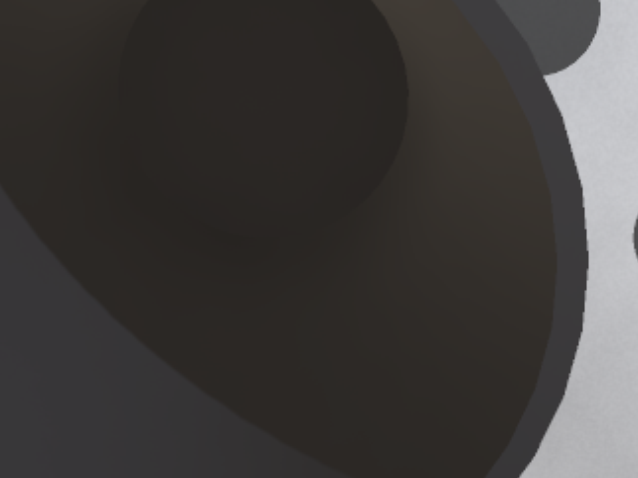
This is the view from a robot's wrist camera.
> Does the point at (x=70, y=289) or the cup located at (x=149, y=220) sit farther from the camera?
the cup located at (x=149, y=220)
> Let me know the depth of the point at (x=216, y=224). I need it in millimetres. No need to be exact. Don't use digits.
two hundred eighteen millimetres
> Which one is more distant from the lens: the point at (x=567, y=157) or the point at (x=157, y=206)?
the point at (x=157, y=206)
